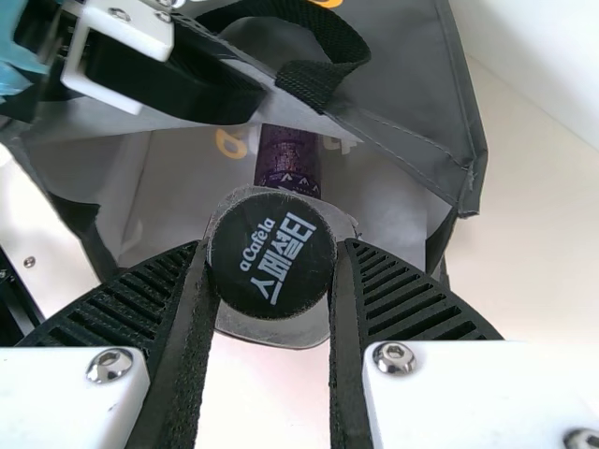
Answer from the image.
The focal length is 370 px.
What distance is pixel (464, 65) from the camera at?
21.7 centimetres
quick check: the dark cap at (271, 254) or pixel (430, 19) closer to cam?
The dark cap at (271, 254)
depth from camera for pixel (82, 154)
21.9 centimetres
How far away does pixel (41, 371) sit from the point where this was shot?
6.1 centimetres
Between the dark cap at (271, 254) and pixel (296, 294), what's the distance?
1.4 centimetres
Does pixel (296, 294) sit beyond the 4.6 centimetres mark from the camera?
Yes
